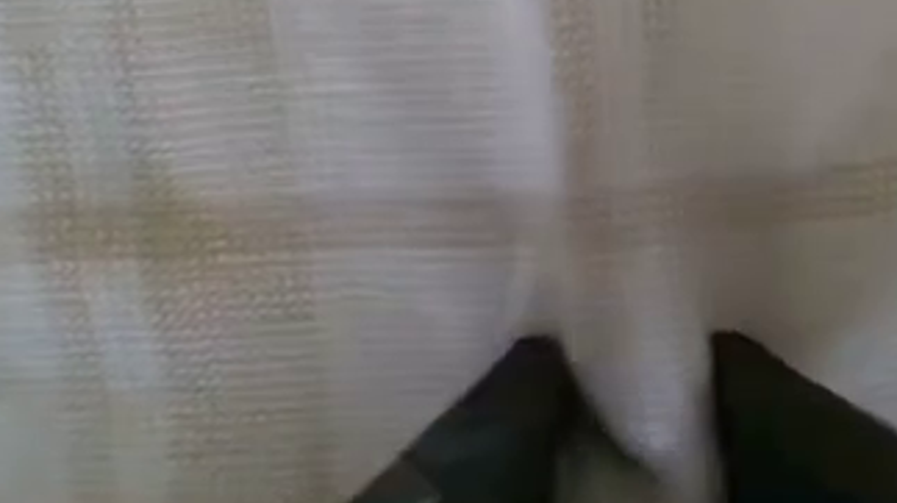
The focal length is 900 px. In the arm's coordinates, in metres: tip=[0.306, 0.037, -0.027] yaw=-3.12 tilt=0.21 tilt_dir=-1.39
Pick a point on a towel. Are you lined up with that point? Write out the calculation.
Towel: at (631, 432)
Where the gripper would land: (630, 392)
Gap right in the picture ≈ 0.000 m
Gap up in the picture ≈ -0.002 m
Picture right, in the arm's axes = (cos(yaw), sin(yaw)) = (cos(-3.12), sin(-3.12)) = (-1.000, -0.022)
Picture up, in the arm's axes = (-sin(yaw), cos(yaw)) = (0.022, -1.000)
Move = gap right × picture right + gap up × picture up = 0.000 × (-1.000, -0.022) + (-0.002) × (0.022, -1.000) = (0.000, 0.002) m
Target = tip + move = (0.306, 0.037) + (0.000, 0.002) = (0.306, 0.039) m
Distance to move = √(0.000² + 0.002²) = 0.002 m
Lined up (within 0.02 m)? 0.002 < 0.02, so yes
